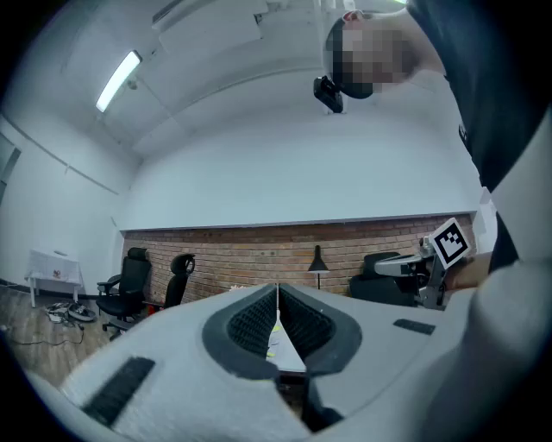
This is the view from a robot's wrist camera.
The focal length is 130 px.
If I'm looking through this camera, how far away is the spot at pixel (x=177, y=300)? 74.8 centimeters
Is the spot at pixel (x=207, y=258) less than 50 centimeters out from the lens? Nope
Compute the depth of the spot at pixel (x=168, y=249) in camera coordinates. 134.0 centimeters
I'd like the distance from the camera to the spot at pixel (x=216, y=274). 111.6 centimeters
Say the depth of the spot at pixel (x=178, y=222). 123.3 centimeters
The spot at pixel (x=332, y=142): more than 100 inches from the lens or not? Nope
